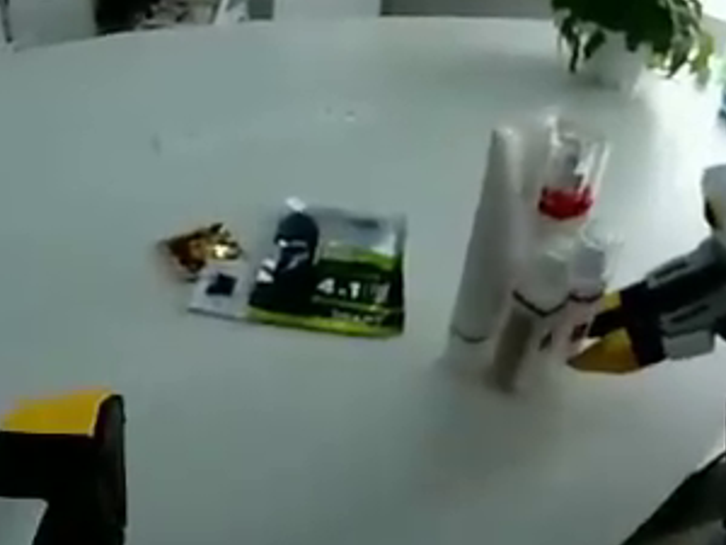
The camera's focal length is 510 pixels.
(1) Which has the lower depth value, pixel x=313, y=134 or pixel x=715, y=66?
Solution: pixel x=313, y=134
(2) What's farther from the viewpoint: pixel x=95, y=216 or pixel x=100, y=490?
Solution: pixel x=95, y=216
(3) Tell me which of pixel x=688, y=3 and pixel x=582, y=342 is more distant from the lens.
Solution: pixel x=688, y=3
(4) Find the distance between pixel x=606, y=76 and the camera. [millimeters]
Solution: 915
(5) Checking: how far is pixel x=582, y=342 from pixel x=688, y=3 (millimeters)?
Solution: 898
